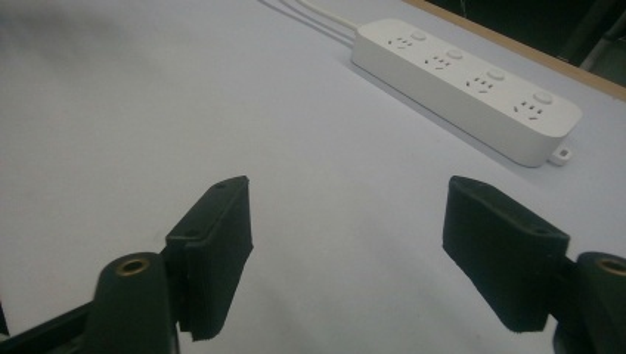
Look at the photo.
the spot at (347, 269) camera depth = 0.17 m
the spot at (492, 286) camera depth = 0.08 m
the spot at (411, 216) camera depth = 0.20 m
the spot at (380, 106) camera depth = 0.28 m
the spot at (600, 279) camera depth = 0.06 m
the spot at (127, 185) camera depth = 0.19 m
